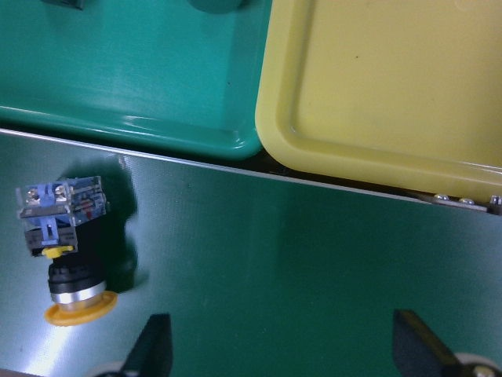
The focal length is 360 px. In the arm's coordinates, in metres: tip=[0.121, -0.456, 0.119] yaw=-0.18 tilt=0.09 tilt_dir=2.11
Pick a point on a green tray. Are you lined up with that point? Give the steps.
Green tray: pixel (161, 75)
Spot straight below the gripper: (278, 282)
Error right in the picture ~ -0.083 m
Error up in the picture ~ 0.139 m
Picture right, in the arm's axes = (cos(yaw), sin(yaw)) = (cos(-0.18), sin(-0.18)) = (0.984, -0.179)
Picture up, in the arm's axes = (-sin(yaw), cos(yaw)) = (0.179, 0.984)
Move = error right * picture right + error up * picture up = -0.083 * (0.984, -0.179) + 0.139 * (0.179, 0.984) = (-0.057, 0.152) m
Goal = tip + move = (0.121, -0.456) + (-0.057, 0.152) = (0.064, -0.304) m
Distance to move = sqrt((-0.057)**2 + 0.152**2) = 0.162 m
Lined up (within 0.02 m)? 0.162 >= 0.02, so no
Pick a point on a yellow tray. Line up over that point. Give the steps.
Yellow tray: pixel (380, 90)
Spot straight below the gripper: (278, 282)
Error right in the picture ~ 0.078 m
Error up in the picture ~ 0.121 m
Picture right, in the arm's axes = (cos(yaw), sin(yaw)) = (cos(-0.18), sin(-0.18)) = (0.984, -0.179)
Picture up, in the arm's axes = (-sin(yaw), cos(yaw)) = (0.179, 0.984)
Move = error right * picture right + error up * picture up = 0.078 * (0.984, -0.179) + 0.121 * (0.179, 0.984) = (0.098, 0.105) m
Goal = tip + move = (0.121, -0.456) + (0.098, 0.105) = (0.219, -0.351) m
Distance to move = sqrt(0.098**2 + 0.105**2) = 0.144 m
Lined up to begin with (within 0.02 m)? 0.144 >= 0.02, so no
